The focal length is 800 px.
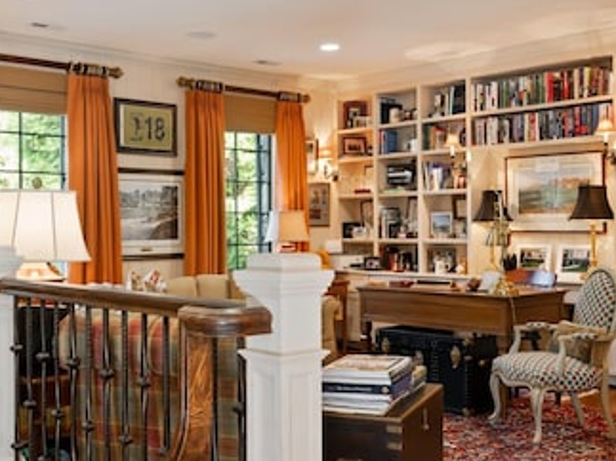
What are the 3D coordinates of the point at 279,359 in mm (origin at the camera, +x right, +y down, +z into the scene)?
(-59, 263, 1611)

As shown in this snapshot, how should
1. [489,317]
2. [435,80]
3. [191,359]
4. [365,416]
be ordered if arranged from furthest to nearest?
[435,80] > [489,317] > [365,416] > [191,359]

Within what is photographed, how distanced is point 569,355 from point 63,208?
10.4 feet

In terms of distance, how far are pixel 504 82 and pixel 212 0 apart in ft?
10.1

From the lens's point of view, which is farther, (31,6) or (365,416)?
(31,6)

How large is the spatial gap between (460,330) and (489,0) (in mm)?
2267

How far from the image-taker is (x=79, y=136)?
21.3ft

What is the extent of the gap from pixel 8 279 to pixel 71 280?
342cm

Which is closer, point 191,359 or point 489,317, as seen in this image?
point 191,359

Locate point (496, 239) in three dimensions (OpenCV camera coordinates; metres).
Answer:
(1.43, 0.07, 6.13)

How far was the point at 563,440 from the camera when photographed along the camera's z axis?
4.73m

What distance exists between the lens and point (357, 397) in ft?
8.71

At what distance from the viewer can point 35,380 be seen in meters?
3.00

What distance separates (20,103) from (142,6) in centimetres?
147

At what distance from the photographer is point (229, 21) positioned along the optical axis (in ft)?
19.7

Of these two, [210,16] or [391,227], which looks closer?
[210,16]

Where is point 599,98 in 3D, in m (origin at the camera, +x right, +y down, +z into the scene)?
(2.36, -1.07, 6.65)

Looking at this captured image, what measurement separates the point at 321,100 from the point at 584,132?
2.90 meters

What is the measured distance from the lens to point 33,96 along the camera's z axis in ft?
20.9

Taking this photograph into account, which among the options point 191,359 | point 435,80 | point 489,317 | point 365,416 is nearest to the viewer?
point 191,359

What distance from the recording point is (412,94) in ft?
27.5

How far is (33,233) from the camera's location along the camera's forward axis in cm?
412

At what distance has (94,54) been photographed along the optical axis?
6.75 metres
